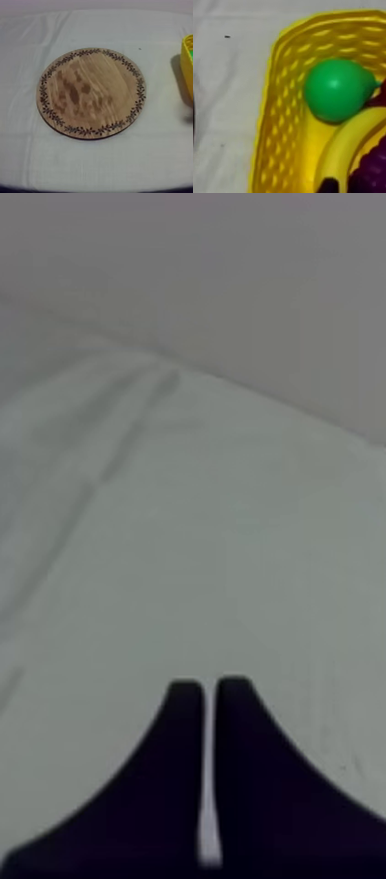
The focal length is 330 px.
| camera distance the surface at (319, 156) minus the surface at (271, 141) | 5.8cm. |
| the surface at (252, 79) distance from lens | 40.1cm. |
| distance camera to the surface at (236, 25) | 43.8cm. |
